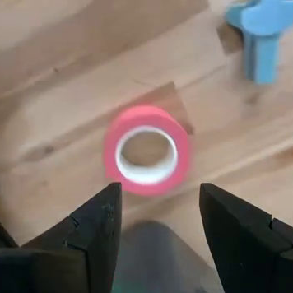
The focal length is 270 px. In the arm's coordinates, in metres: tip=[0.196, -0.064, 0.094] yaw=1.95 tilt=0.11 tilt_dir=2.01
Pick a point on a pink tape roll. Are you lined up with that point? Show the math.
Pink tape roll: at (146, 150)
Spot straight below the gripper: (134, 130)
Gap right in the picture ≈ 0.010 m
Gap up in the picture ≈ -0.016 m
Picture right, in the arm's axes = (cos(yaw), sin(yaw)) = (cos(1.95), sin(1.95)) = (-0.370, 0.929)
Picture up, in the arm's axes = (-sin(yaw), cos(yaw)) = (-0.929, -0.370)
Move = gap right × picture right + gap up × picture up = 0.010 × (-0.370, 0.929) + (-0.016) × (-0.929, -0.370) = (0.011, 0.015) m
New position = tip + move = (0.196, -0.064) + (0.011, 0.015) = (0.207, -0.049) m
Length of the move = √(0.011² + 0.015²) = 0.019 m
Lined up (within 0.02 m)? 0.019 < 0.02, so yes
